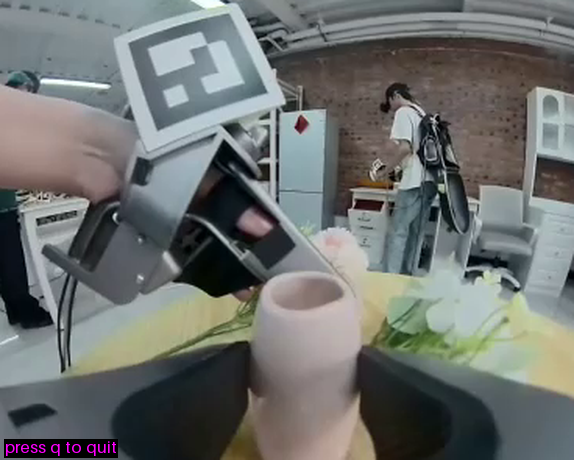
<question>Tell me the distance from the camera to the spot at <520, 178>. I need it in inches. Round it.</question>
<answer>68 inches</answer>
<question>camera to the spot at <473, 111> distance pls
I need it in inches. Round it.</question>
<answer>73 inches</answer>
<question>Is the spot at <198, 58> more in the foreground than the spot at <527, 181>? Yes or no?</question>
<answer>yes</answer>
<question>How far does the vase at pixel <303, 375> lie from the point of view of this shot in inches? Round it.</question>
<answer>3 inches</answer>
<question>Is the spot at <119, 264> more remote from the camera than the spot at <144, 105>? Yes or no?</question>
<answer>yes</answer>
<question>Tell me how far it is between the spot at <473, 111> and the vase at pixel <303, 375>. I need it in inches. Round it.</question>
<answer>114 inches</answer>
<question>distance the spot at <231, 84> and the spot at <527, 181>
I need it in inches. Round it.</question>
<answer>110 inches</answer>
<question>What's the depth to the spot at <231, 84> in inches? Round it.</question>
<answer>4 inches</answer>
